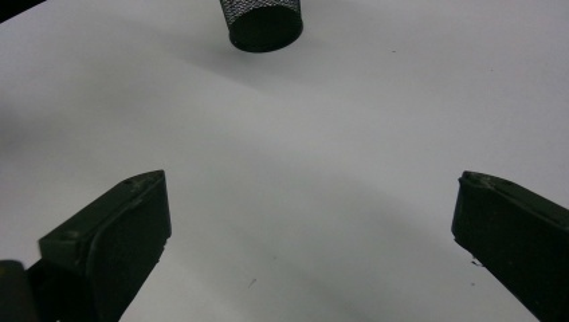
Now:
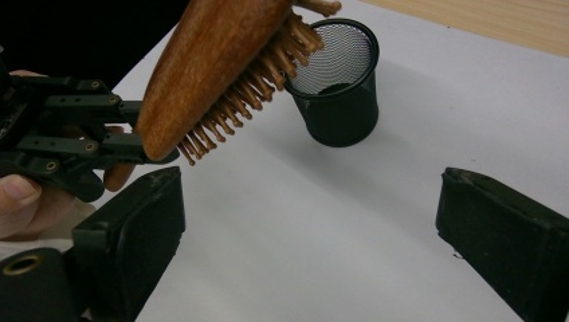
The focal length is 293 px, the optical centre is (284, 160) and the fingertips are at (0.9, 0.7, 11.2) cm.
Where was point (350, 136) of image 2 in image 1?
[274, 41]
